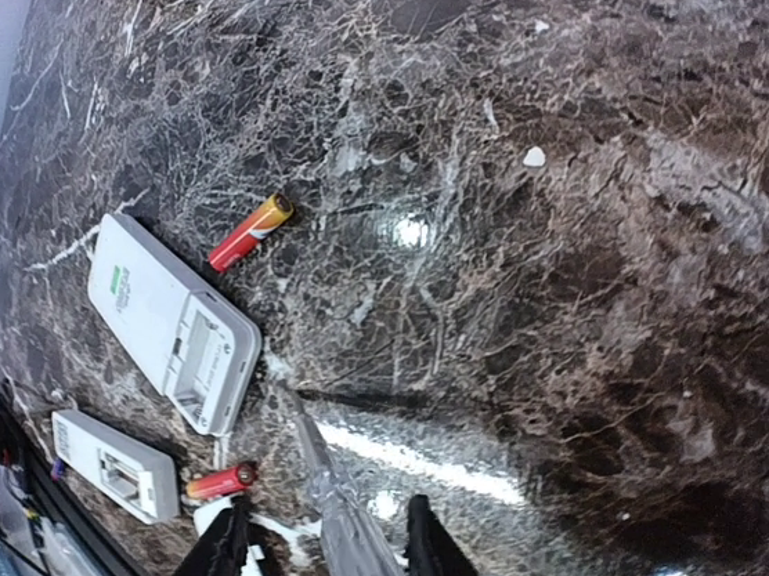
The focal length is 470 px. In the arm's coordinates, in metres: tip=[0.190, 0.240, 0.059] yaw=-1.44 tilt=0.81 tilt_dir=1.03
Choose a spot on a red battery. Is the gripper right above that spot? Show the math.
Red battery: at (274, 213)
Going straight down, the gripper lands at: (436, 465)
Gap right in the image ≈ -0.059 m
Gap up in the image ≈ 0.081 m
Image right, in the arm's axes = (cos(yaw), sin(yaw)) = (cos(-1.44), sin(-1.44)) = (0.130, -0.991)
Image up, in the arm's axes = (-sin(yaw), cos(yaw)) = (0.991, 0.130)
Move = gap right * image right + gap up * image up = -0.059 * (0.130, -0.991) + 0.081 * (0.991, 0.130) = (0.073, 0.069) m
New position = tip + move = (0.190, 0.240) + (0.073, 0.069) = (0.263, 0.309) m
Distance to move = sqrt(0.073^2 + 0.069^2) = 0.100 m
Lined up (within 0.02 m)? 0.100 >= 0.02, so no
